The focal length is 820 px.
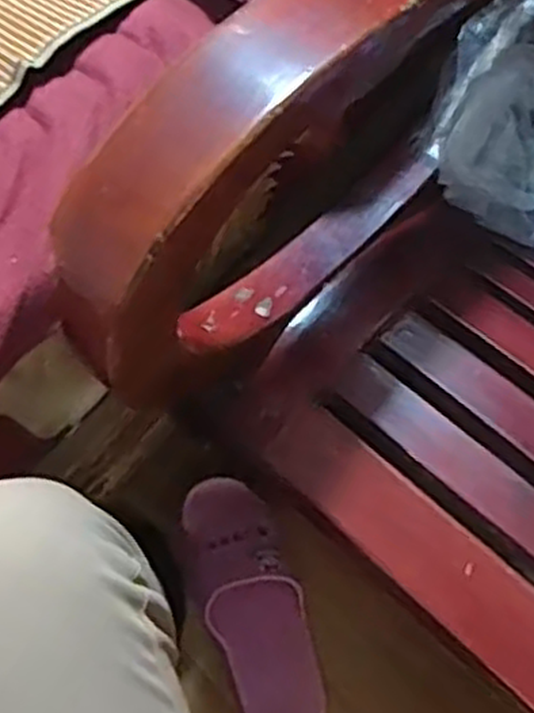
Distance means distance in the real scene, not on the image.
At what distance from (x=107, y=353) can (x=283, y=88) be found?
0.556 feet

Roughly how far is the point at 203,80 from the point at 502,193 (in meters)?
0.295

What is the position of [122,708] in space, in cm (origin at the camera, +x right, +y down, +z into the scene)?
(-7.1, 17.1, 44.3)

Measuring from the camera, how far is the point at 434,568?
54.6 cm

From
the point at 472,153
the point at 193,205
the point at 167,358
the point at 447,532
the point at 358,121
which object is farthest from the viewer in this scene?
the point at 358,121

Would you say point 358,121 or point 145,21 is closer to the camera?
point 145,21

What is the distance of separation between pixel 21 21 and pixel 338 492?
427 millimetres

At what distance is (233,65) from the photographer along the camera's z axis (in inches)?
16.65

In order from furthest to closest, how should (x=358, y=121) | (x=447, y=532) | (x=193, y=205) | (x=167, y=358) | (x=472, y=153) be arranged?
(x=358, y=121), (x=472, y=153), (x=447, y=532), (x=167, y=358), (x=193, y=205)

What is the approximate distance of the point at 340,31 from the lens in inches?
17.02

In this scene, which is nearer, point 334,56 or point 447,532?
point 334,56

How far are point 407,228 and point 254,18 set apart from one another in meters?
0.258

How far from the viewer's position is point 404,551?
553 millimetres

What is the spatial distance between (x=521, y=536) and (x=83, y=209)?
0.349 metres

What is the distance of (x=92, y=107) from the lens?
0.563 m

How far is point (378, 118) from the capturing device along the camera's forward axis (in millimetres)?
735

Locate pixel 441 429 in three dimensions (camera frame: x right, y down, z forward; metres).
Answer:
(0.121, 0.048, 0.579)

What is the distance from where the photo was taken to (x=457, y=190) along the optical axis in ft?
2.226

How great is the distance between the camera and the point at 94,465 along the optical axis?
2.219 feet

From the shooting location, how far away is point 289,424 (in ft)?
1.939

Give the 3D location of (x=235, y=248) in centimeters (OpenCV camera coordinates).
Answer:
(-2.7, -9.2, 68.5)

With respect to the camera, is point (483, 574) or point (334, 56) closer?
point (334, 56)

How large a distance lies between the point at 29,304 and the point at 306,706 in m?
0.465
